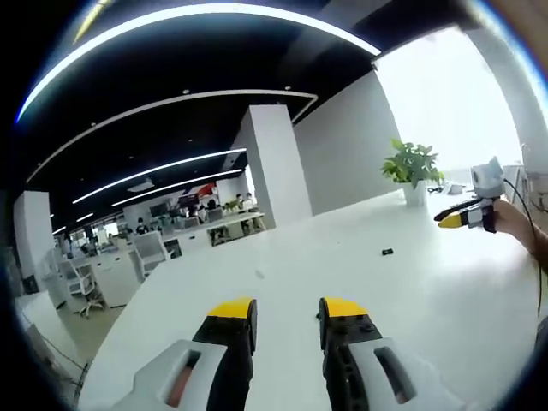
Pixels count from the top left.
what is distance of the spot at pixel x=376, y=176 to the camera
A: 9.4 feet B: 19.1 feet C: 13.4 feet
A
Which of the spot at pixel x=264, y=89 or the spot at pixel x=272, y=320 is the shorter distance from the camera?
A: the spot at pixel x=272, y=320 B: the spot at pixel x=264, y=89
A
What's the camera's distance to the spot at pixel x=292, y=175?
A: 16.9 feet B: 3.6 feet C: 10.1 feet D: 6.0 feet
C
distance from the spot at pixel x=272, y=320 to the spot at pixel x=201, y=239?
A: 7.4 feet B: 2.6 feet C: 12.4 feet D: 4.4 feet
A
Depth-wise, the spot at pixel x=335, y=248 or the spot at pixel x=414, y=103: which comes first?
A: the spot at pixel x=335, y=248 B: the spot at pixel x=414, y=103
A
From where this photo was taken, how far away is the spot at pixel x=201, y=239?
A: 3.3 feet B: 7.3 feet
B
